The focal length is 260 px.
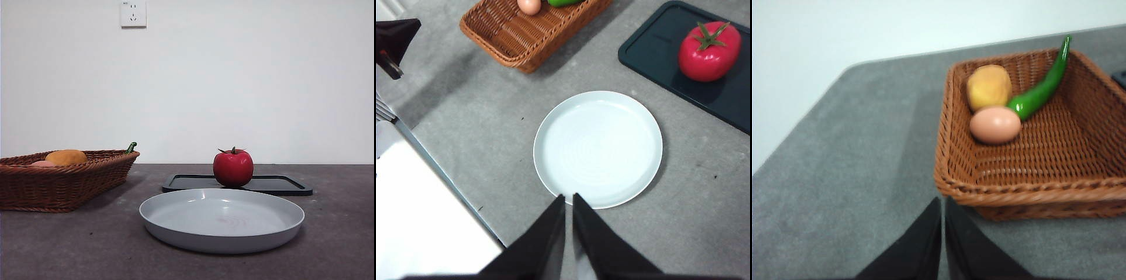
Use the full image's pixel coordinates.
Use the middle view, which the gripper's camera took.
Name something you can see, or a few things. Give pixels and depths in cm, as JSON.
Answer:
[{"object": "wicker basket", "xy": [528, 29], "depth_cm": 52.9}, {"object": "tomato", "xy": [709, 51], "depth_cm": 35.1}, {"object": "pale grey plate", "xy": [597, 149], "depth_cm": 39.0}, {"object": "dark flat tray", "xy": [667, 53], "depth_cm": 43.6}]

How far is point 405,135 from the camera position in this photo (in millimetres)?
492

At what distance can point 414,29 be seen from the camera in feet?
1.441

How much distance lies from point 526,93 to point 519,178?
0.518ft

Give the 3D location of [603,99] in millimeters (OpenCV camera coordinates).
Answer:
(58, -63, 418)

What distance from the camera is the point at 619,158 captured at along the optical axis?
376mm

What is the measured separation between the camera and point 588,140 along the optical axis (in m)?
0.399

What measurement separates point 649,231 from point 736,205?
0.109 meters

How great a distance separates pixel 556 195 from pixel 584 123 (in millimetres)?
123

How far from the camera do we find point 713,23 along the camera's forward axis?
36.7 centimetres

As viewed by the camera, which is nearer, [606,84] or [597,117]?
[597,117]

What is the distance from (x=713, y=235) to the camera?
31.5cm

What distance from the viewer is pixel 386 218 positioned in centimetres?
42.3

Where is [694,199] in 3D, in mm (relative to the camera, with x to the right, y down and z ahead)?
(161, 77, 336)

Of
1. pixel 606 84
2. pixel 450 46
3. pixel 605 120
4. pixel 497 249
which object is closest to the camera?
pixel 497 249

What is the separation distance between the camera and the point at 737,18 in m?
0.440

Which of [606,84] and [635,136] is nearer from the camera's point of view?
[635,136]

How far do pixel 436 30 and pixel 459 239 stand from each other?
478 mm
